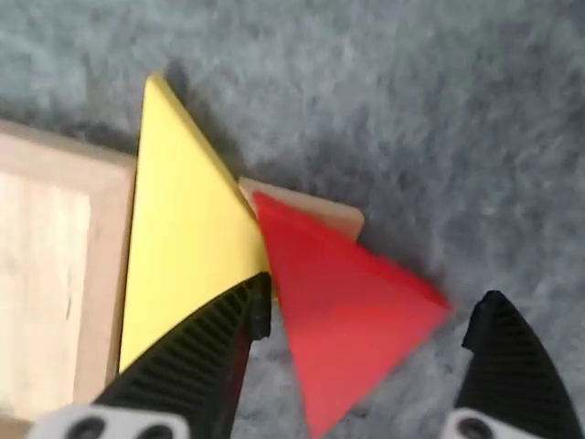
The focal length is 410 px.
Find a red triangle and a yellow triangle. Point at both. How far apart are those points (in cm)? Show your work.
Red triangle: pixel (339, 311), depth ≈ 11.5 cm
Yellow triangle: pixel (183, 239), depth ≈ 11.7 cm
Difference in the image plane ≈ 4.9 cm
Depth difference = 11.7 − 11.5 = 0.2 cm
Straight-line distance = √(difference in the image plane² + depth difference²) = √(4.9² + 0.2²) = 4.9 cm
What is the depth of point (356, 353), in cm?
12.2
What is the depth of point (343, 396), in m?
0.133
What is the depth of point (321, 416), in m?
0.139
